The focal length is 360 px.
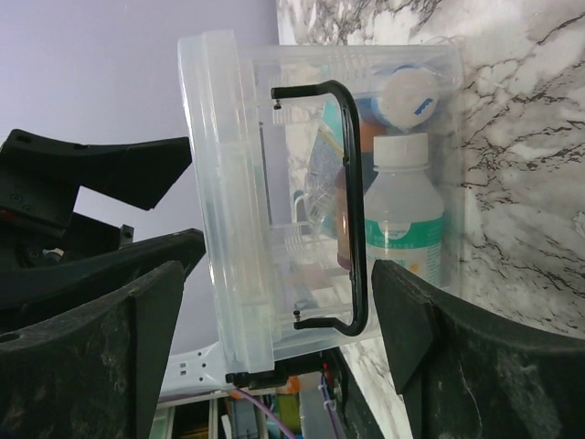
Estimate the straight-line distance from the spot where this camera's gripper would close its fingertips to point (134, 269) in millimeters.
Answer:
80

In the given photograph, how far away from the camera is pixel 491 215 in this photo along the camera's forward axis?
16.9cm

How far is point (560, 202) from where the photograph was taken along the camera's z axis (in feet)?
0.434

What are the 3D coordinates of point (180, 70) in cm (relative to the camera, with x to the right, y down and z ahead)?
(-4.7, -6.1, 14.6)

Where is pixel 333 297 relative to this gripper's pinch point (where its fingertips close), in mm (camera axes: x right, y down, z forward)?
(26, 20, 30)

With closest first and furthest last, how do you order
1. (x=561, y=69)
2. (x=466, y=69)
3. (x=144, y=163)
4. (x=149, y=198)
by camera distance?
1. (x=561, y=69)
2. (x=466, y=69)
3. (x=144, y=163)
4. (x=149, y=198)

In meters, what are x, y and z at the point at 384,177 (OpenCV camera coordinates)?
(0.049, -0.024, 0.197)

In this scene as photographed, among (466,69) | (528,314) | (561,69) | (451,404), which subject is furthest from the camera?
(466,69)

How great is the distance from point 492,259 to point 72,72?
0.715 metres

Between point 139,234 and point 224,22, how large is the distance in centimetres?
43.8

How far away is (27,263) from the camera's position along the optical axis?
8.28 inches

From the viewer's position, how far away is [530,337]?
6.5cm

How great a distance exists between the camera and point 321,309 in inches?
6.88

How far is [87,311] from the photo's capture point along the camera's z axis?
0.091 m

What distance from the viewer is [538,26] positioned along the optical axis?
132mm

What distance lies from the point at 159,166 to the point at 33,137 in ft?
0.260

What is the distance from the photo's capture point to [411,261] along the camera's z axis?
0.626 ft

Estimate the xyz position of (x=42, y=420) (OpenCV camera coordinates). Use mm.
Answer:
(-46, 36, 65)

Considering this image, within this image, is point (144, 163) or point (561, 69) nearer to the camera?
point (561, 69)

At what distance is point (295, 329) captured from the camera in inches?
6.92

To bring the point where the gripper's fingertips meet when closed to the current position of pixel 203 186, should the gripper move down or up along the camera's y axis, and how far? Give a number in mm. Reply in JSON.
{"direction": "up", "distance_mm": 33}

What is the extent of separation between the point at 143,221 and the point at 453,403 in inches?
28.80

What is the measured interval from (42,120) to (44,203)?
535mm

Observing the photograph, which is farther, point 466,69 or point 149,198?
point 149,198

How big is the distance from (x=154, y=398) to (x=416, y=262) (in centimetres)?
13.8

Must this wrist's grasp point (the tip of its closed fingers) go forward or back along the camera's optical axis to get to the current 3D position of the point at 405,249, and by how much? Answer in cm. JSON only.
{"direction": "forward", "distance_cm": 4.0}

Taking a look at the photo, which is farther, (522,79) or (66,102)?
(66,102)
